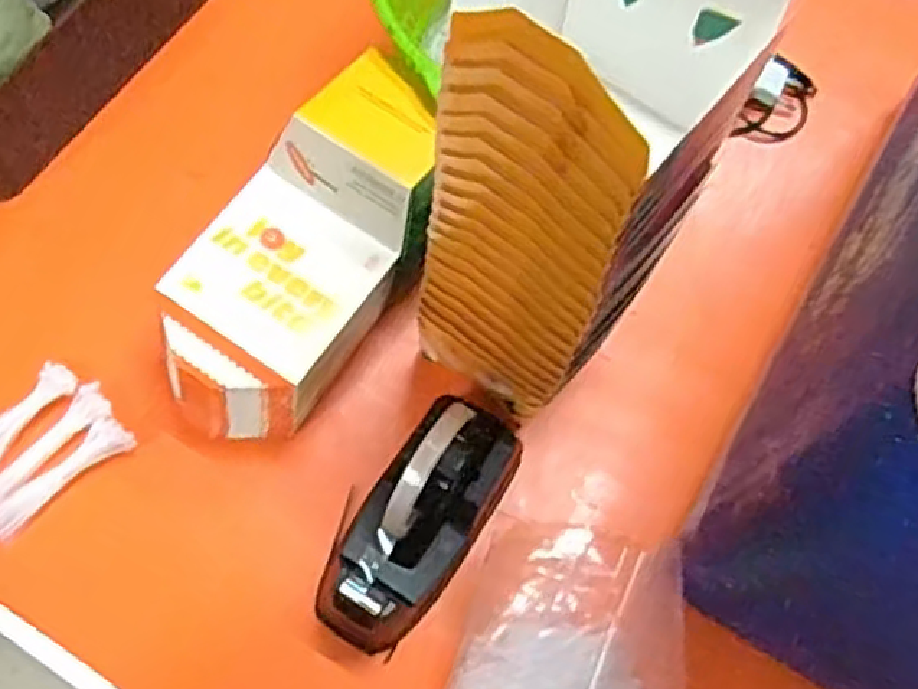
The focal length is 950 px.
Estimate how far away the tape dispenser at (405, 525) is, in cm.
56.4
